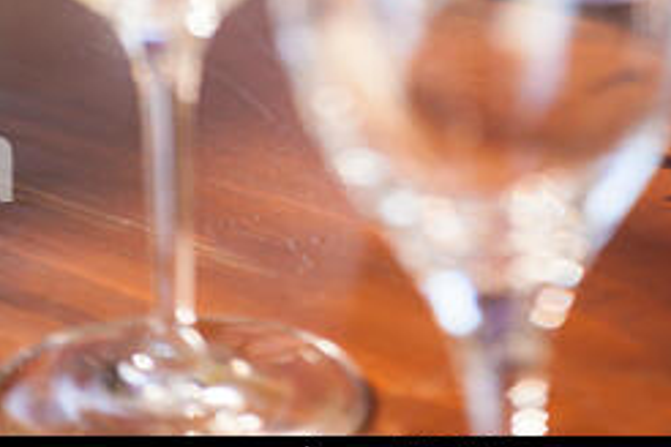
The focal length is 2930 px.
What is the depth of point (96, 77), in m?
0.837
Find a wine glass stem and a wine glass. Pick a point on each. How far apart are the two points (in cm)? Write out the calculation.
Wine glass stem: at (170, 170), depth ≈ 70.6 cm
Wine glass: at (508, 4), depth ≈ 59.5 cm
Gap in the image plane ≈ 9.0 cm
Depth gap = 70.6 − 59.5 = 11.1 cm
Distance = √(gap in the image plane² + depth gap²) = √(9.0² + 11.1²) = 14.3 cm
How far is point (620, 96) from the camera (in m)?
0.586
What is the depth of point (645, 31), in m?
0.584
